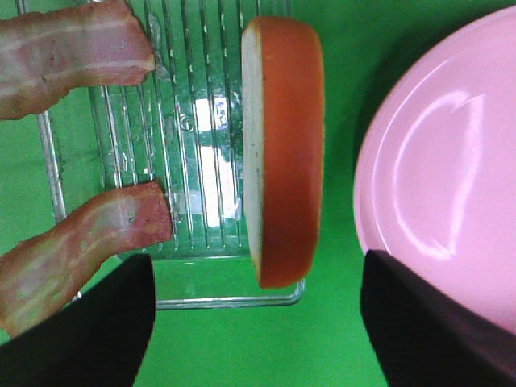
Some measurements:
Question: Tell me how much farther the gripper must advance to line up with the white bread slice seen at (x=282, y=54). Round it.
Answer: About 2cm

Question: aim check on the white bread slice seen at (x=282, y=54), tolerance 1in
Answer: No

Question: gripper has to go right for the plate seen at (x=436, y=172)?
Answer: Yes

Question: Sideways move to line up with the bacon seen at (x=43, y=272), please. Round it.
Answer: Left 11cm

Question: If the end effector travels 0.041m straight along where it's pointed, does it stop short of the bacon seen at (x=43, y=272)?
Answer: Yes

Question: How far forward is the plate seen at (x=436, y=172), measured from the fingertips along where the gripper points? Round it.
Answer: About 13cm

